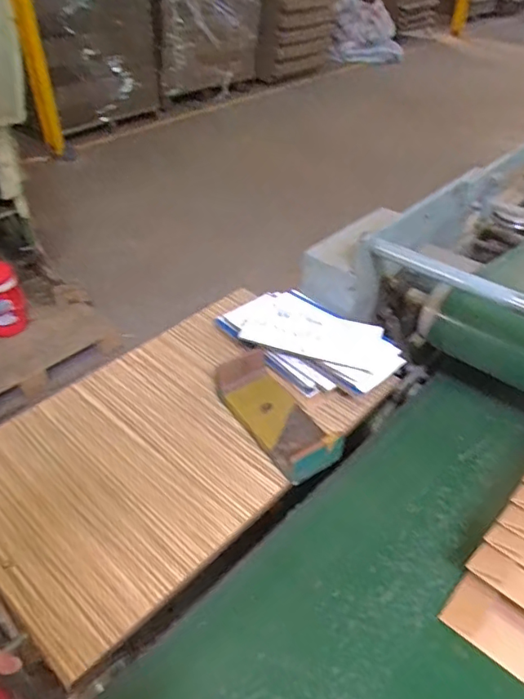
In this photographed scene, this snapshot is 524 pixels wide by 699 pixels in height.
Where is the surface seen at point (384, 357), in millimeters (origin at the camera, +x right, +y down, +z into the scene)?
(221, 14, 969)

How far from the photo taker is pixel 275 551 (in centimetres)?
79.6

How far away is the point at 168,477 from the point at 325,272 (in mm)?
486

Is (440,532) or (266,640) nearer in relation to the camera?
(266,640)

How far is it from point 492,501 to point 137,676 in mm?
590

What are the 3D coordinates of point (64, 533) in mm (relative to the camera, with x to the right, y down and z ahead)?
(-287, 267, 779)

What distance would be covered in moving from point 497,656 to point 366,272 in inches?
25.12

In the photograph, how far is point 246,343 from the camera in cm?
99.3

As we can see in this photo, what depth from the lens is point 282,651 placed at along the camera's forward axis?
0.691 metres

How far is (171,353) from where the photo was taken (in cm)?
102.2

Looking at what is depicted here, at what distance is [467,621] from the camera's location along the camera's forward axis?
70.8 centimetres

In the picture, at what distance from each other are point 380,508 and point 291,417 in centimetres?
20.3

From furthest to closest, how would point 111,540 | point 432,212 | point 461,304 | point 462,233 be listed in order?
point 462,233, point 432,212, point 461,304, point 111,540

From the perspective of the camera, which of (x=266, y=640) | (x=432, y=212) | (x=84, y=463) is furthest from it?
(x=432, y=212)

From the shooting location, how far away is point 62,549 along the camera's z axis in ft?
2.496

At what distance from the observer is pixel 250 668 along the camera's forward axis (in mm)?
672

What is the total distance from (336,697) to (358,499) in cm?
29.9

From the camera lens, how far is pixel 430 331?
104.4cm

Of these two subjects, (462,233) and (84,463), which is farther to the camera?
(462,233)

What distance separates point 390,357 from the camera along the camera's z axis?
3.185ft

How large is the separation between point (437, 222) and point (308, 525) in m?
0.690

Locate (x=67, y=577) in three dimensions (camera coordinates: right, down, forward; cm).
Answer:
(-26.4, 31.0, 73.0)

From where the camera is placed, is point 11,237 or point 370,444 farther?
point 11,237
